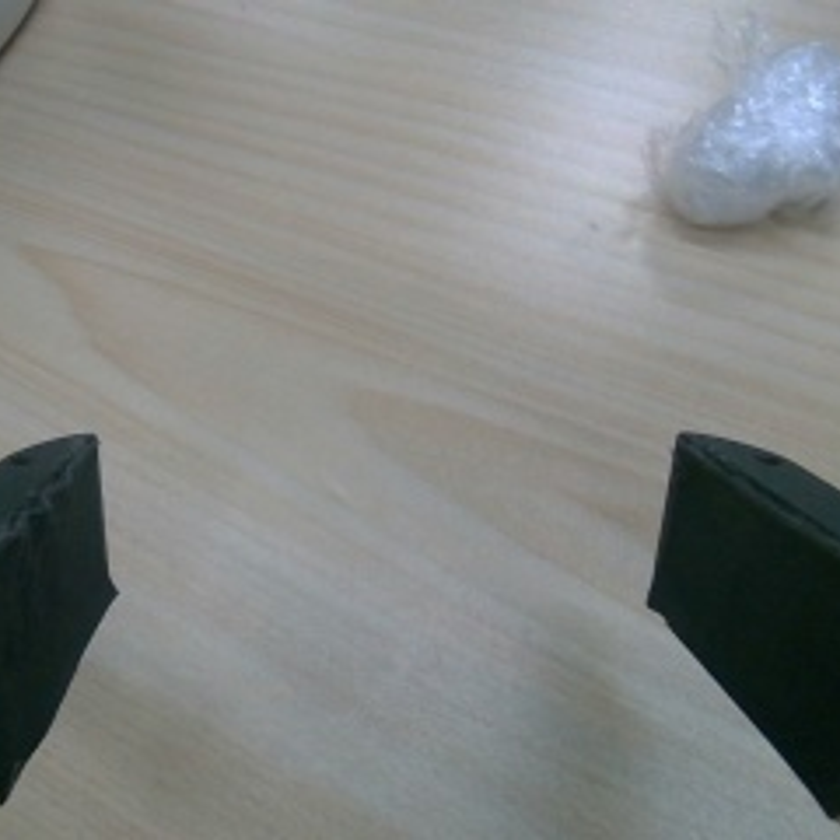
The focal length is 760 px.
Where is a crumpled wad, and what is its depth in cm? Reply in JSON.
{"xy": [764, 134], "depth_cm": 15.6}
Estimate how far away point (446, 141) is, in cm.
18.8
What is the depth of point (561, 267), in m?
0.165
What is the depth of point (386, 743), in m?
0.118
